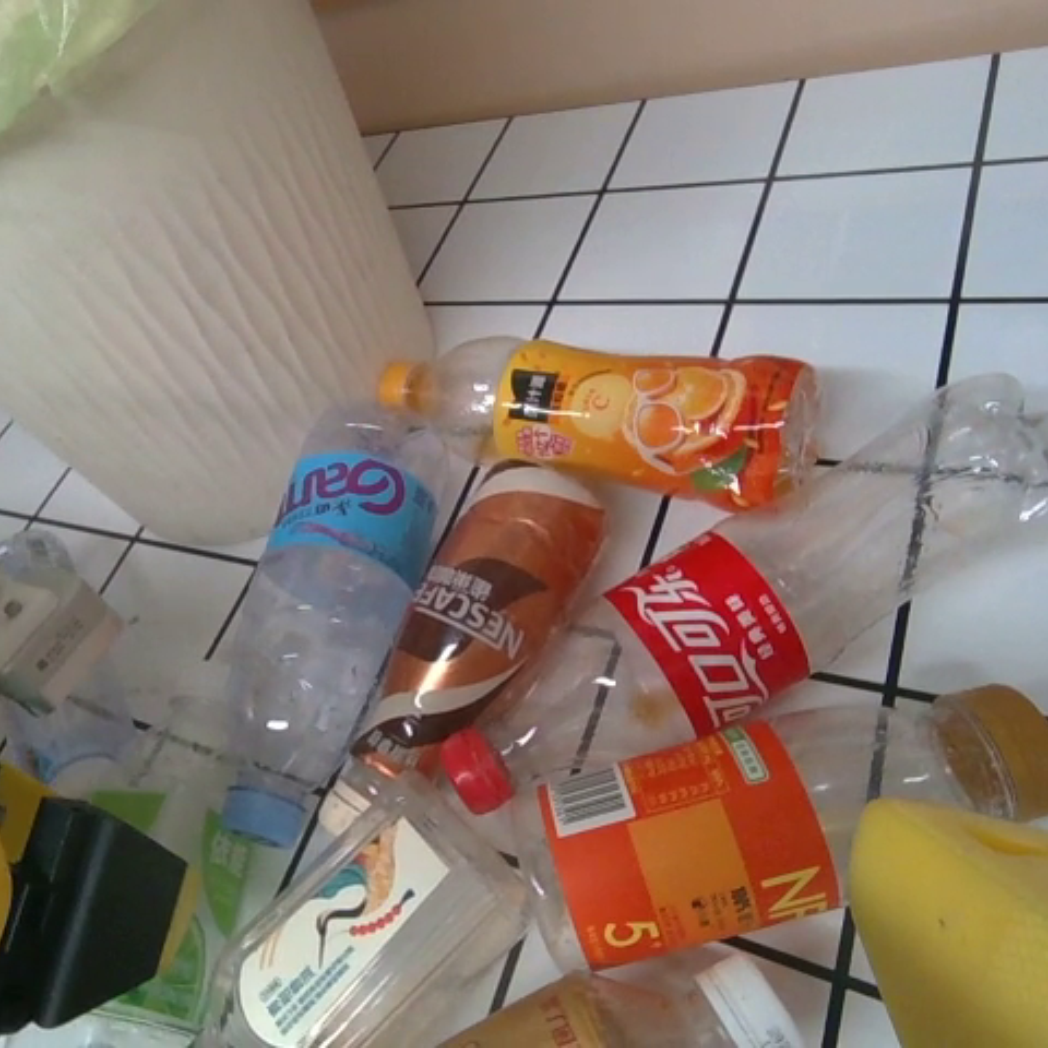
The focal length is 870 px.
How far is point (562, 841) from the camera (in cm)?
25.6
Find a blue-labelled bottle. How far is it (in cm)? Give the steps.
Pixel: (346, 557)
Opposite edges: (242, 832), (398, 412)
Size in pixels = √((398 - 242)² + (832 - 412)²) = 448 px
Real size ≈ 19.8 cm
Depth = focal length · real size / size in pixels = 870 · 19.8 / 448 = 38.5 cm
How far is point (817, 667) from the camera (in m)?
0.301
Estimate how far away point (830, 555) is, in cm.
34.4
